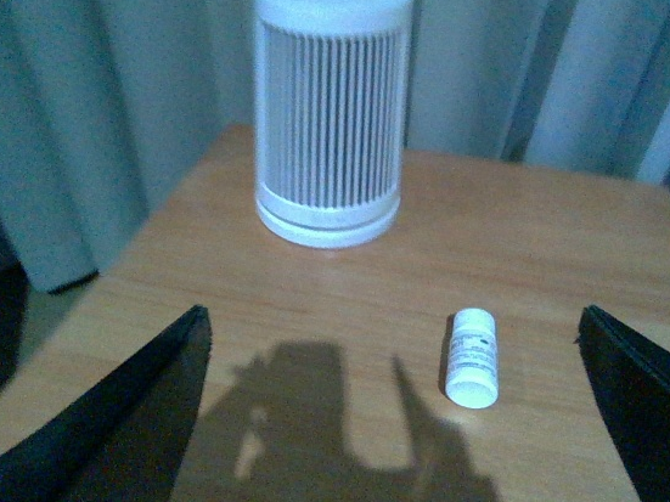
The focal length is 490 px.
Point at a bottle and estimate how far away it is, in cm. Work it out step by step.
Location: (472, 361)
Edge pixels: (471, 308), (471, 407)
Apparent size = 407 - 308 = 99 px
Physical size: about 6.0 cm
Depth = focal length * physical size / apparent size = 490 * 6.0 / 99 = 29.7 cm
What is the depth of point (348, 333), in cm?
31.9
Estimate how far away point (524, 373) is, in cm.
29.8
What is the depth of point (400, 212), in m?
0.43
